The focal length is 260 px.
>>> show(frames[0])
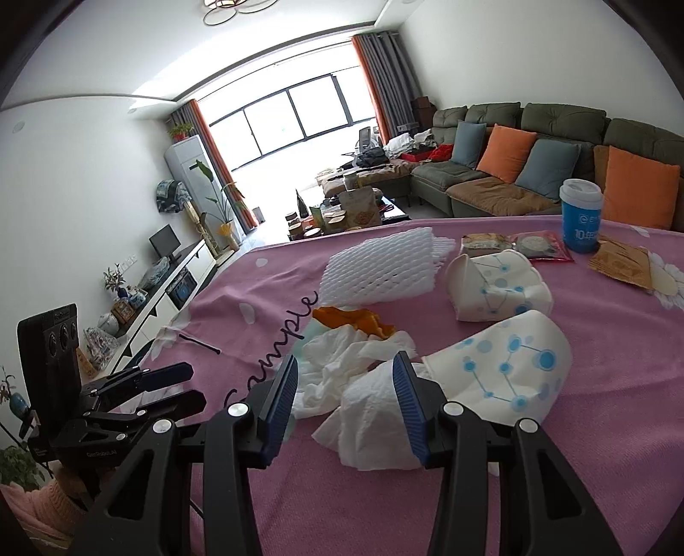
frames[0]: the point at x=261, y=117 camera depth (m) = 3.68
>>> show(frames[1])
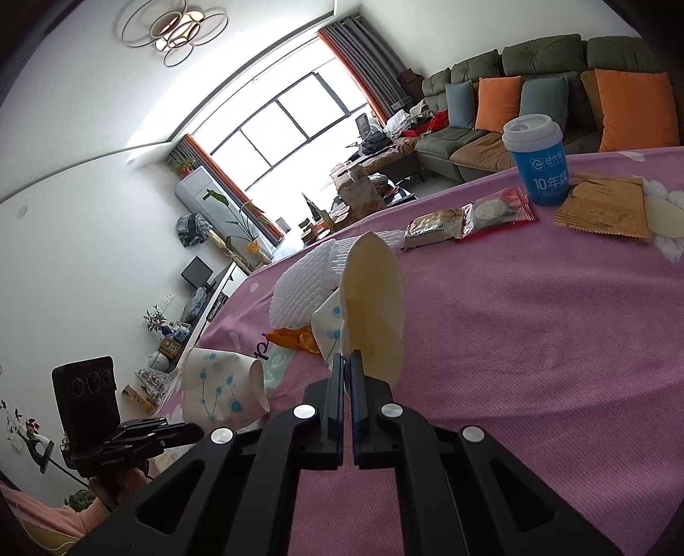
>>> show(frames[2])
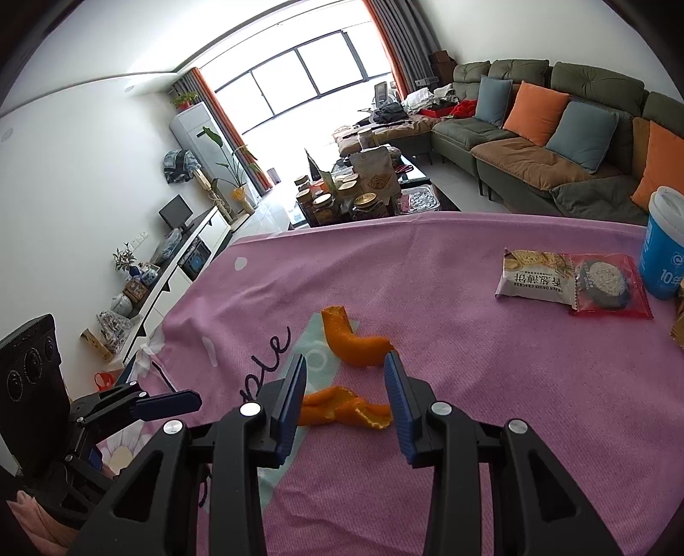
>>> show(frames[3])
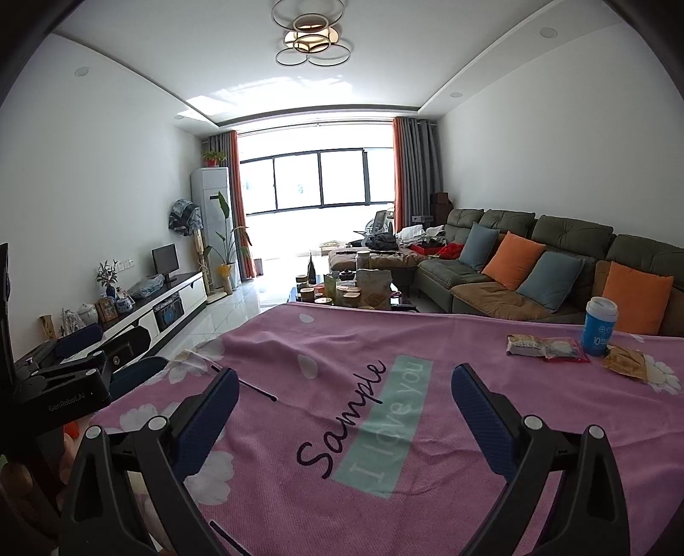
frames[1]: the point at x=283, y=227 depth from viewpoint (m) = 3.83
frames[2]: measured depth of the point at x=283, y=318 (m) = 0.23
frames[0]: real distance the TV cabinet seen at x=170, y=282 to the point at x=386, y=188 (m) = 2.03
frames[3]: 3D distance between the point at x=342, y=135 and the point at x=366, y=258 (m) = 3.08
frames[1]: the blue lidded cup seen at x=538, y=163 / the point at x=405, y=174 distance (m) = 2.14
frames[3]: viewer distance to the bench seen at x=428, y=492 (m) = 0.14
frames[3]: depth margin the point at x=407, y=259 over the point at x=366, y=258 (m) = 0.47
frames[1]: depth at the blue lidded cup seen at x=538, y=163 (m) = 0.14
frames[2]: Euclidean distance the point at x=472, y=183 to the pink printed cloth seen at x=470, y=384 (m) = 1.78
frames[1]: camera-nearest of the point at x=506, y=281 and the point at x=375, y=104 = point at x=506, y=281
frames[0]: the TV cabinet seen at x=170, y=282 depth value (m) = 1.89
